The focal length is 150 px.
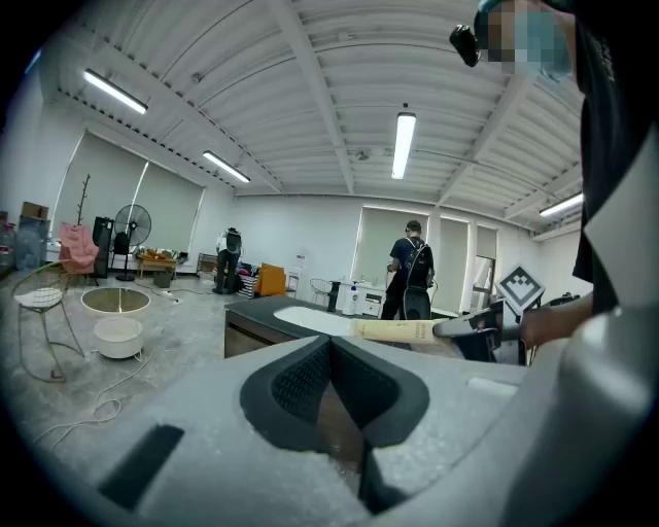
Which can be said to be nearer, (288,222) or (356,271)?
(356,271)

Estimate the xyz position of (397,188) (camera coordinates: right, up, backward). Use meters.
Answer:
(1.496, 1.578, -3.105)

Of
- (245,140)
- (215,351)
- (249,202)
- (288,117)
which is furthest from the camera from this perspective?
(249,202)

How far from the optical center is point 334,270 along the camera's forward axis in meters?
3.496

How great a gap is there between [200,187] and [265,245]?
101.44 inches

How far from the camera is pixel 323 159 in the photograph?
261.7 cm

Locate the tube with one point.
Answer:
(396, 330)

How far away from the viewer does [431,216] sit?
10.293ft

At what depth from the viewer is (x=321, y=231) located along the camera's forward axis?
3.694 metres

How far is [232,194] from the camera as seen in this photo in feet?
14.212

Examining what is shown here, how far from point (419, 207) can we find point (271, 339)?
3.854 meters

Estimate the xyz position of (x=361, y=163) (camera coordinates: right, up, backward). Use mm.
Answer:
(579, 1776, -2546)

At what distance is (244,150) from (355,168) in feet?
7.361

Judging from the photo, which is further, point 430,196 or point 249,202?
point 249,202

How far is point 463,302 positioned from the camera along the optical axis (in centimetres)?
277.6

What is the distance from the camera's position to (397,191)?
122.72 inches

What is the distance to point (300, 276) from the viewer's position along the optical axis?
363.9cm

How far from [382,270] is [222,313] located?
3.110m
